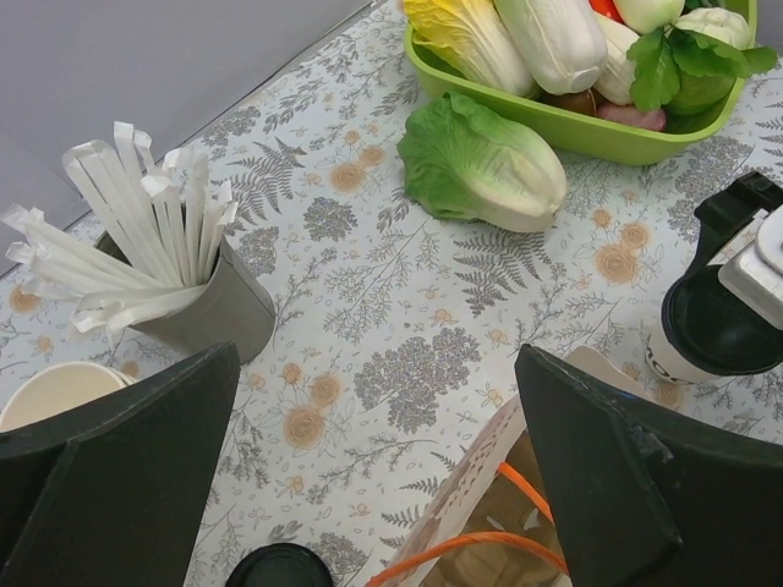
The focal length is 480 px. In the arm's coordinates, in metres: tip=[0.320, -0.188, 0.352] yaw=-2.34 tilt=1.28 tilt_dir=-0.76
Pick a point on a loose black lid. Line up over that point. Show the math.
Loose black lid: at (279, 565)
Spot straight below the gripper: (396, 454)
Error right in the picture ≈ -0.101 m
Error up in the picture ≈ -0.093 m
Picture right, in the arm's axes = (cos(yaw), sin(yaw)) = (cos(-2.34), sin(-2.34)) = (-0.696, -0.718)
Picture up, in the arm's axes = (-sin(yaw), cos(yaw)) = (0.718, -0.696)
Move = error right × picture right + error up × picture up = -0.101 × (-0.696, -0.718) + (-0.093) × (0.718, -0.696) = (0.004, 0.137) m
New position = tip + move = (0.320, -0.188) + (0.004, 0.137) = (0.324, -0.051) m
Distance to move = √(0.004² + 0.137²) = 0.137 m
Already lined up (within 0.02 m)? 0.137 ≥ 0.02, so no
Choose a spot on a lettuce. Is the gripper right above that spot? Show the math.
Lettuce: at (489, 159)
Spot straight below the gripper: (396, 454)
Error right in the picture ≈ 0.095 m
Error up in the picture ≈ 0.263 m
Picture right, in the arm's axes = (cos(yaw), sin(yaw)) = (cos(-2.34), sin(-2.34)) = (-0.696, -0.718)
Picture up, in the arm's axes = (-sin(yaw), cos(yaw)) = (0.718, -0.696)
Move = error right × picture right + error up × picture up = 0.095 × (-0.696, -0.718) + 0.263 × (0.718, -0.696) = (0.123, -0.251) m
New position = tip + move = (0.320, -0.188) + (0.123, -0.251) = (0.443, -0.439) m
Distance to move = √(0.123² + (-0.251)²) = 0.280 m
Lined up (within 0.02 m)? 0.280 ≥ 0.02, so no
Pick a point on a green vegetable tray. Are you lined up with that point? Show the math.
Green vegetable tray: at (551, 122)
Spot straight below the gripper: (396, 454)
Error right in the picture ≈ 0.168 m
Error up in the picture ≈ 0.324 m
Picture right, in the arm's axes = (cos(yaw), sin(yaw)) = (cos(-2.34), sin(-2.34)) = (-0.696, -0.718)
Picture up, in the arm's axes = (-sin(yaw), cos(yaw)) = (0.718, -0.696)
Move = error right × picture right + error up × picture up = 0.168 × (-0.696, -0.718) + 0.324 × (0.718, -0.696) = (0.116, -0.346) m
New position = tip + move = (0.320, -0.188) + (0.116, -0.346) = (0.436, -0.534) m
Distance to move = √(0.116² + (-0.346)²) = 0.365 m
Lined up (within 0.02 m)? 0.365 ≥ 0.02, so no
